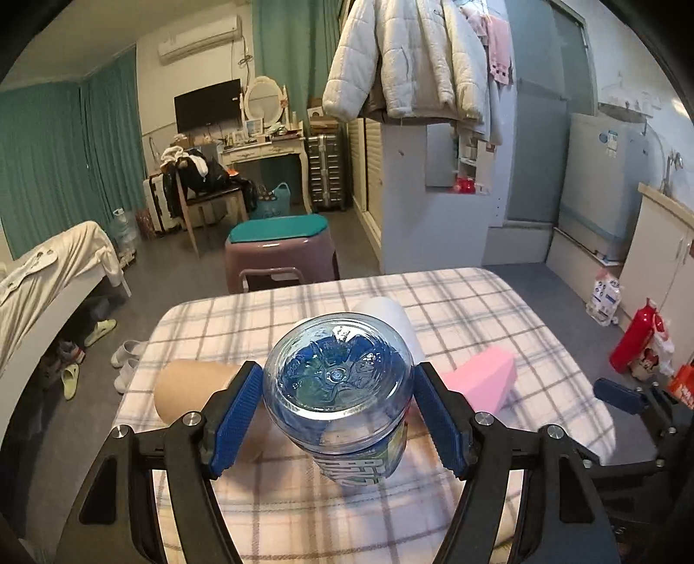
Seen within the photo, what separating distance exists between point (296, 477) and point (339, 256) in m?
1.472

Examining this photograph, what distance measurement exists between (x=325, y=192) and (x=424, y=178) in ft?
4.146

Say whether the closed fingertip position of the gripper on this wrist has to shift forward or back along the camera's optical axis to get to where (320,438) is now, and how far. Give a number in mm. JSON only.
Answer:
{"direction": "back", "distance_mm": 38}

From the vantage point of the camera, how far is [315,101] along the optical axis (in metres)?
2.032

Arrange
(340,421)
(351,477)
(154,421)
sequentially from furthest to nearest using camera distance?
(154,421) → (351,477) → (340,421)

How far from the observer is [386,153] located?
1.019m

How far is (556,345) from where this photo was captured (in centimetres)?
26.9

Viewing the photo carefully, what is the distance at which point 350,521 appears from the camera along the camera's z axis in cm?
15.3

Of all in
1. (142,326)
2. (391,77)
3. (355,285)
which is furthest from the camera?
(142,326)

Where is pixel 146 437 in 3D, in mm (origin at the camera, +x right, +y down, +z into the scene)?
(-61, 45, 61)

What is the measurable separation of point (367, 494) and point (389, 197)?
1.162m

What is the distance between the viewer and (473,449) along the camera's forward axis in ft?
0.198

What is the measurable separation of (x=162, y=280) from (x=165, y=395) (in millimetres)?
1740

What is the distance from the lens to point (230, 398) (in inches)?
3.20

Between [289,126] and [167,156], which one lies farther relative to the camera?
[289,126]

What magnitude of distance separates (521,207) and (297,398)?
5.547ft

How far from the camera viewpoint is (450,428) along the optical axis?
0.069 metres

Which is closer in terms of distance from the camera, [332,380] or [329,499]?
[332,380]

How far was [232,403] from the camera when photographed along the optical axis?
7.9cm

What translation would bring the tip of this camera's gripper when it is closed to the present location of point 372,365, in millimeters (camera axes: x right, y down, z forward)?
(15, -6, -23)

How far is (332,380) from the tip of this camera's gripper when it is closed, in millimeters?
26

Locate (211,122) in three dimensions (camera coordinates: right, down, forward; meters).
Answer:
(-1.237, -1.725, 2.018)

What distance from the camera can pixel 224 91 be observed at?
184.4 centimetres

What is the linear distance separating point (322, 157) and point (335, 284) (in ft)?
6.404

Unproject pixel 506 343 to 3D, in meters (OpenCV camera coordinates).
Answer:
(0.217, 0.059, 0.289)

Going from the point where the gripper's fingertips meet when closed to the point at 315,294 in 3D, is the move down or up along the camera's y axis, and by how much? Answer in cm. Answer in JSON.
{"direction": "up", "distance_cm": 3.9}

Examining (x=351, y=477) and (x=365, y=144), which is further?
(x=365, y=144)
